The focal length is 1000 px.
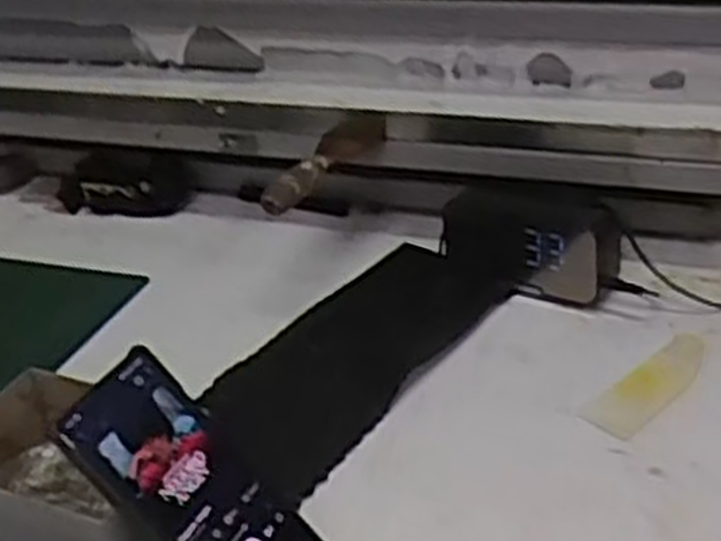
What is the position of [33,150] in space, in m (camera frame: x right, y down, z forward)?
(-0.367, -0.136, 1.144)

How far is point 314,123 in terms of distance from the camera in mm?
909

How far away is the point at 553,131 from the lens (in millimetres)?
800

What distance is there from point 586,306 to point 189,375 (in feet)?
1.074

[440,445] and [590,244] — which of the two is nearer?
[440,445]

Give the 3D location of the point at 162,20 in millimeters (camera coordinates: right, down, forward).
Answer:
(-211, -267, 1074)

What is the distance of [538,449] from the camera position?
2.127 ft

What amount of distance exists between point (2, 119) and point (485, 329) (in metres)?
0.636

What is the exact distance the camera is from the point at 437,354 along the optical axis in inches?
29.44

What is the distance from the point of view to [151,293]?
0.907 meters

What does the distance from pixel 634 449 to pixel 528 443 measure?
6.7 cm

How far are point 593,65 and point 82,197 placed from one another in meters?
0.543

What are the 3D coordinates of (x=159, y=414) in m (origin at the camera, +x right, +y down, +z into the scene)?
(-0.110, 0.079, 0.565)

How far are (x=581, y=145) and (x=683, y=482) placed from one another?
0.296 m

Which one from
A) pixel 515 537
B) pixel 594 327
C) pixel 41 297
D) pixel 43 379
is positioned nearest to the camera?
pixel 515 537

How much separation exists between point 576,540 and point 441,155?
0.378 metres

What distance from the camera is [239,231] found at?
0.986 meters

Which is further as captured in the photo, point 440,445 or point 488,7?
point 488,7

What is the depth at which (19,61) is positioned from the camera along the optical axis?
121.6cm

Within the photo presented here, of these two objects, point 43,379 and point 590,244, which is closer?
point 43,379

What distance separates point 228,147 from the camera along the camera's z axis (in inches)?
38.26

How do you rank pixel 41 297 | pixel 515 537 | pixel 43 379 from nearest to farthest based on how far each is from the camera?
pixel 515 537 < pixel 43 379 < pixel 41 297

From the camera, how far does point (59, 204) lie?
1.081 meters
